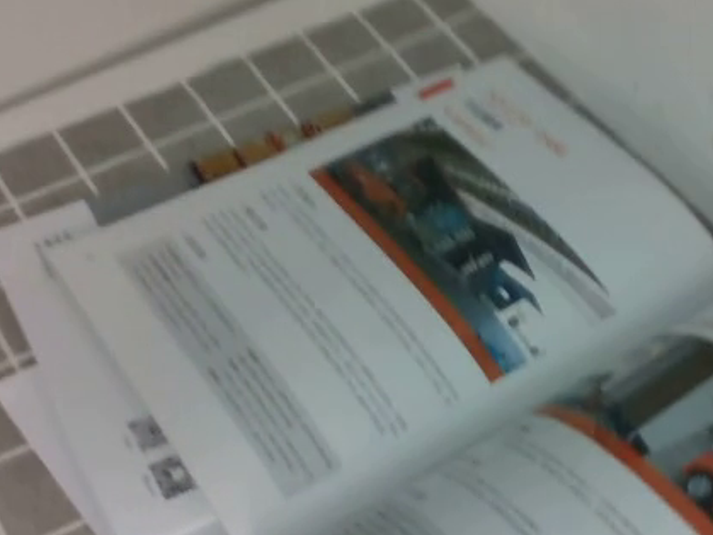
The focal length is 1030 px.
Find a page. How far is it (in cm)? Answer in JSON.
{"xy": [313, 316], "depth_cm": 49.5}
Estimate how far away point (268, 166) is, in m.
0.567
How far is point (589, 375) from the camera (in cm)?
49.1
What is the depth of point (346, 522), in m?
0.451
